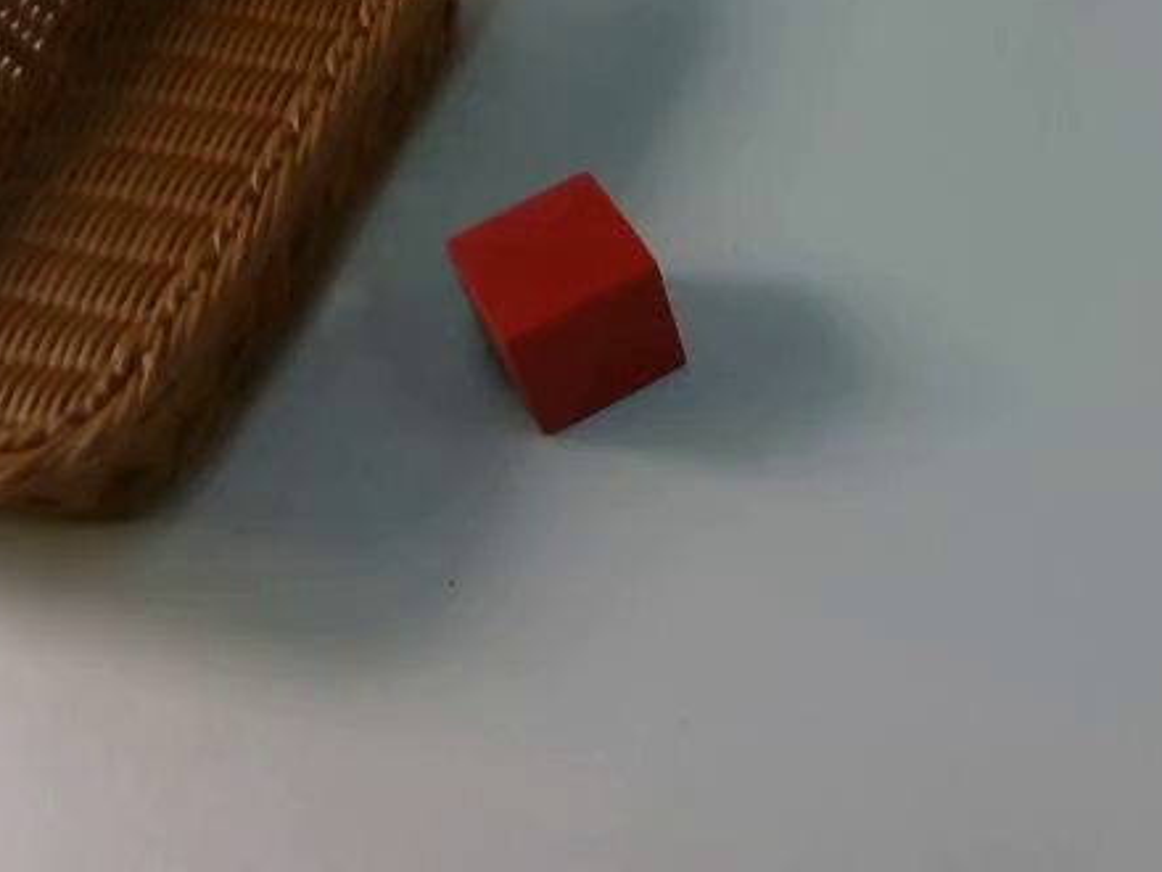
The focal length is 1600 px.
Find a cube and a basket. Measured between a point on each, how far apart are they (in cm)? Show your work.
Cube: at (563, 289), depth ≈ 46.2 cm
Basket: at (194, 6), depth ≈ 64.7 cm
Offset across the image ≈ 20.5 cm
Depth offset = 64.7 - 46.2 = 18.5 cm
Straight-line distance = √(offset across the image² + depth offset²) = √(20.5² + 18.5²) = 27.6 cm
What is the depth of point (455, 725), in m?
0.436
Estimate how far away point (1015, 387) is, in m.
0.480
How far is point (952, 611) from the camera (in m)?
0.436
